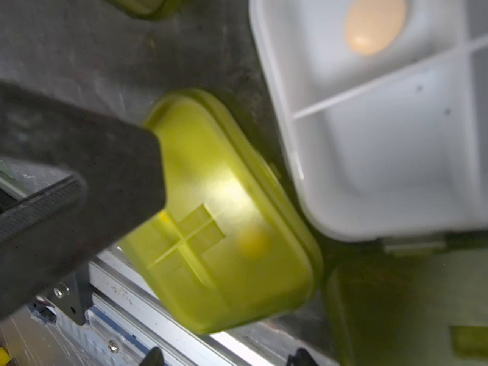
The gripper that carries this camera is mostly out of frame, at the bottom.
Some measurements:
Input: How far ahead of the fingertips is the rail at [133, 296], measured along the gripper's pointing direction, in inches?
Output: About 2.3 in
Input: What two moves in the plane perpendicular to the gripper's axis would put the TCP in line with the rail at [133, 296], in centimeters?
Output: Left 6.2 cm, down 2.6 cm
